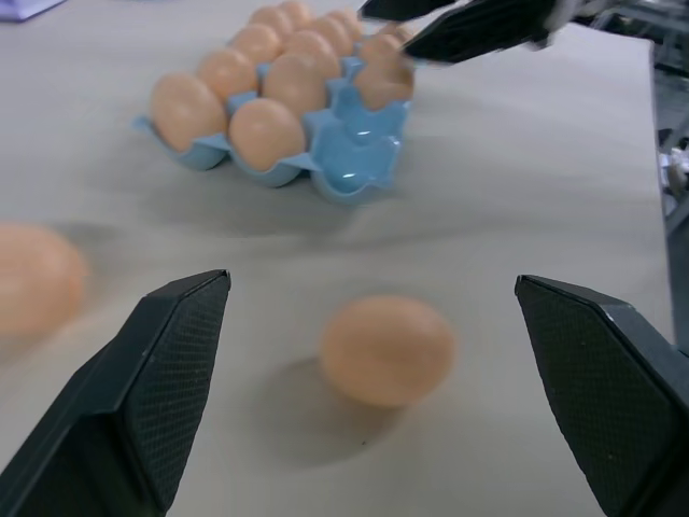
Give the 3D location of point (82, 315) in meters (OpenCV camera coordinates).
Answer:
(-0.106, 0.022, 0.171)

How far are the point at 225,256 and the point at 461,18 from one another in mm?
186

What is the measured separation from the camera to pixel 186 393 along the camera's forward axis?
0.245 feet

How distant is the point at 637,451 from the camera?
6.2 cm

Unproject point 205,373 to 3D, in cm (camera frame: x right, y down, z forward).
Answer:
(-2.7, 2.2, 8.4)

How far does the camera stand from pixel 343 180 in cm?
23.5

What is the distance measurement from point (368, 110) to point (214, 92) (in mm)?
100

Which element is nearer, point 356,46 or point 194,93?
point 194,93

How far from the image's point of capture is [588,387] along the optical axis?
0.239ft

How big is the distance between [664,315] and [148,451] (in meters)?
0.248

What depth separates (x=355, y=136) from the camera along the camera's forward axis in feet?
0.834

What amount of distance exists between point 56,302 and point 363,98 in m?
0.212

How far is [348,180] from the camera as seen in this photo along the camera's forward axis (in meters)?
0.235

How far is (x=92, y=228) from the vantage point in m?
0.208

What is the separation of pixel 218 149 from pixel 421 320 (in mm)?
166

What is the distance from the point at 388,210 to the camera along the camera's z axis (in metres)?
0.255

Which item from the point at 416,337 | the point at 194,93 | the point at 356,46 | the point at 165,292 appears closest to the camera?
the point at 165,292

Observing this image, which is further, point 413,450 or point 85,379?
point 413,450

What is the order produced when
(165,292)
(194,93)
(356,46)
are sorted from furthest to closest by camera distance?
1. (356,46)
2. (194,93)
3. (165,292)

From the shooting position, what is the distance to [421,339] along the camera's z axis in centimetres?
14.3

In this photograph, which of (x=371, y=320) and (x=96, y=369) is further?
(x=371, y=320)

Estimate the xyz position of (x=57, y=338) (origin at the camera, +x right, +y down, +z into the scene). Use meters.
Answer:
(-0.110, 0.030, 0.162)
